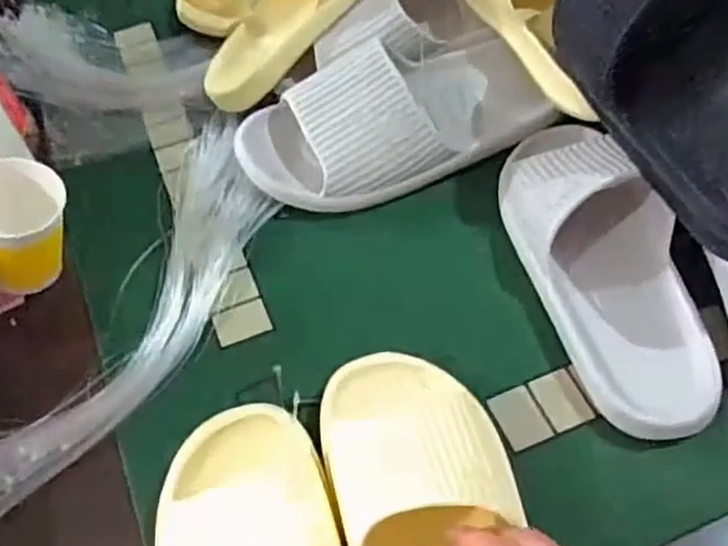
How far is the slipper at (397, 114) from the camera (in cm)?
56.8
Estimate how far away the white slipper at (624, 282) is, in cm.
48.7
